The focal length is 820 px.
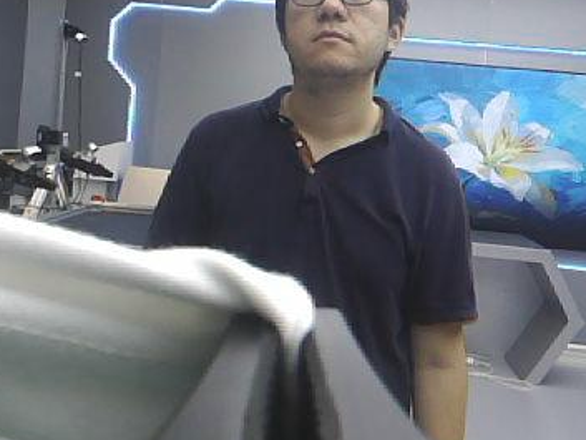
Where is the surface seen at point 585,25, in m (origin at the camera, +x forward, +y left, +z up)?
(4.390, -1.571, 1.046)

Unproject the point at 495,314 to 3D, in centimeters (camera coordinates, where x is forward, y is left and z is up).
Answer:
(473.4, -114.4, -53.0)

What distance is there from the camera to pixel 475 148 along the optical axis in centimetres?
464.6

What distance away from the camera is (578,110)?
451.4 centimetres

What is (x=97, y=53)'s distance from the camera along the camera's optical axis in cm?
449.3

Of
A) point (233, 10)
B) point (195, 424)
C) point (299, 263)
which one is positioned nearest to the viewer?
point (195, 424)

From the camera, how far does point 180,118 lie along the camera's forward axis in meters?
4.48

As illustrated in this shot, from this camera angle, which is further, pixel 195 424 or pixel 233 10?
pixel 233 10

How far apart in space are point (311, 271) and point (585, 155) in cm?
368.4

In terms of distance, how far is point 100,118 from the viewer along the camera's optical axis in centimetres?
451.1

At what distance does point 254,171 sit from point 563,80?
12.055 feet

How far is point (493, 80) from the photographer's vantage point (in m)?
4.57

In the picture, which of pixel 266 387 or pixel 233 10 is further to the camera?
pixel 233 10

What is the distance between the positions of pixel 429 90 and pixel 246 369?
4.67 m

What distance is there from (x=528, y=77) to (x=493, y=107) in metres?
0.25

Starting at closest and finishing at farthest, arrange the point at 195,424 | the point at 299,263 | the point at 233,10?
the point at 195,424 < the point at 299,263 < the point at 233,10

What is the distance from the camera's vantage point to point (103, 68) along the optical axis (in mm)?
4495

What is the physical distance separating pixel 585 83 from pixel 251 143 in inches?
144.90

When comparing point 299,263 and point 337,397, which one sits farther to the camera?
point 299,263

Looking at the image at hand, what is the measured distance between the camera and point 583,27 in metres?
4.39

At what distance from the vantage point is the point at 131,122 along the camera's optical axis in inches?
177.12

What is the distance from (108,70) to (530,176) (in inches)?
95.48

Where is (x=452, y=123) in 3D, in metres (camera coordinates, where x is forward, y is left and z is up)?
(4.645, -0.905, 0.548)
